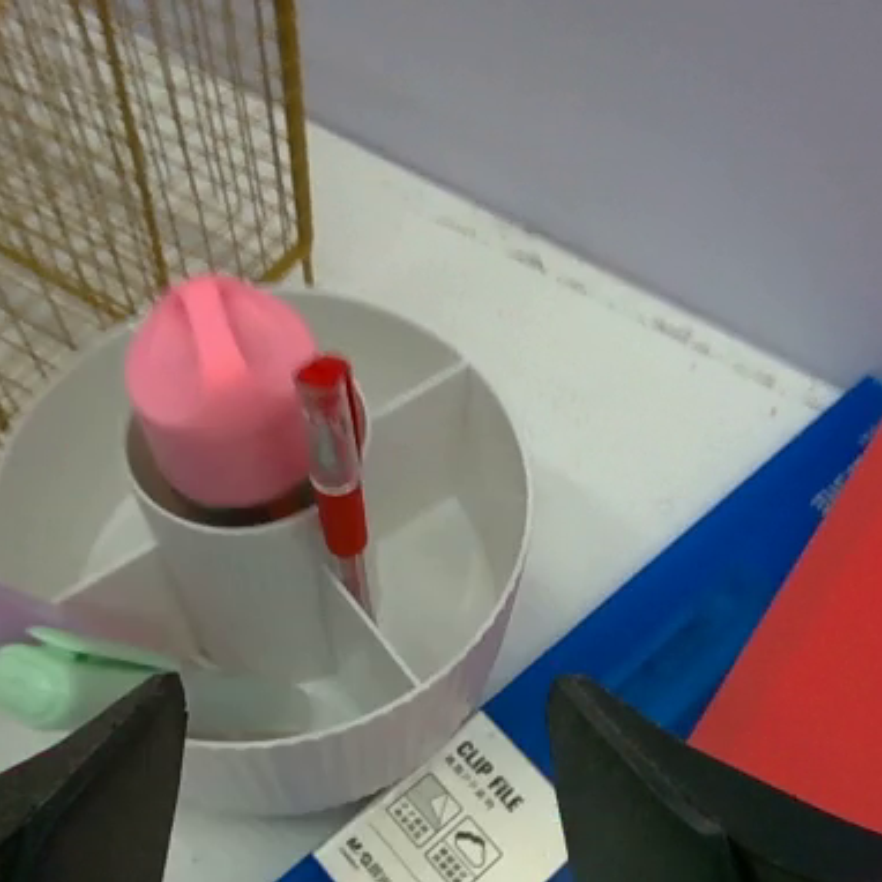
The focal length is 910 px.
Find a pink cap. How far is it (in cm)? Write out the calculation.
Pixel: (218, 352)
Opposite edges: (213, 504), (222, 276)
Size in the image = √((222 - 213)² + (504 - 276)²) = 228 px
Actual size ≈ 4.9 cm
Distance from the camera = focal length × actual size / size in the image = 910 × 4.9 / 228 = 19.6 cm
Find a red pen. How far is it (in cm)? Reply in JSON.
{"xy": [326, 391], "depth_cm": 16.8}
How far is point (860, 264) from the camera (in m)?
0.339
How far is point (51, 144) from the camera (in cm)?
46.7
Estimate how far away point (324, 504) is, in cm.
20.7
